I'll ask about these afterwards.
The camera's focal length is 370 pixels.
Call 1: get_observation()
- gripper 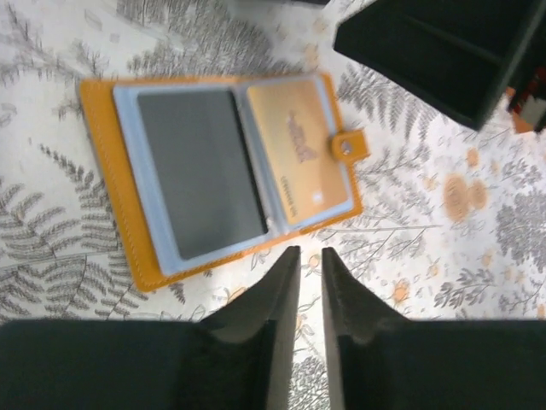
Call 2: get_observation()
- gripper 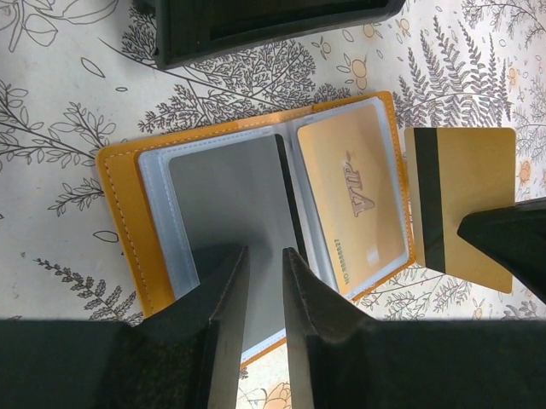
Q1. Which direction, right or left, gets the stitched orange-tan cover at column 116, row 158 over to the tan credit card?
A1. Right

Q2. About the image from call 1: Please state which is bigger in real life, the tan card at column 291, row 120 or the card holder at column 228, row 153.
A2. The card holder

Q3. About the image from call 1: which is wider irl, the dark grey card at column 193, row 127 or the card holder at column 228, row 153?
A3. The card holder

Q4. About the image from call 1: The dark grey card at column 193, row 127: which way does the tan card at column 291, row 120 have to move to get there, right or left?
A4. Left

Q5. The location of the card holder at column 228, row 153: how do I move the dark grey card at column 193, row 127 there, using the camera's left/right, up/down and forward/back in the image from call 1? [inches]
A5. Right 0.6 inches, down 0.5 inches, forward 0.4 inches

